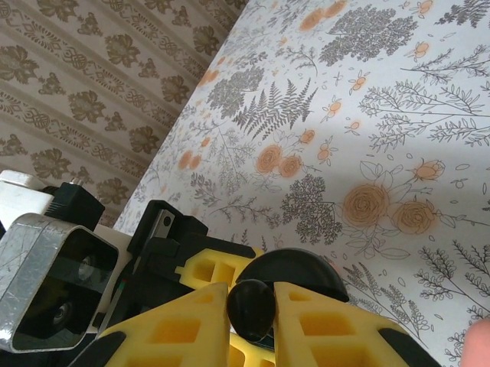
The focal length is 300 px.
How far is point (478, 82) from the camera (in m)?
0.231
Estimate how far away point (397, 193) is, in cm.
23.8
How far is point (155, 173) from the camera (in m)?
0.611
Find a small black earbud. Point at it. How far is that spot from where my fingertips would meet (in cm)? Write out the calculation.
Where the fingertips would meet: at (251, 297), depth ≈ 9.3 cm
Small black earbud: at (249, 312), depth ≈ 8.3 cm
Forward = object depth - fingertip depth = 8.3 - 9.3 = -1.0 cm
Right of the fingertips ≈ -0.1 cm
Down from the fingertips ≈ 0.0 cm
Straight-line distance = √(forward² + right² + down²) = √((-1.0)² + (-0.1)² + 0.0²) = 1.0 cm
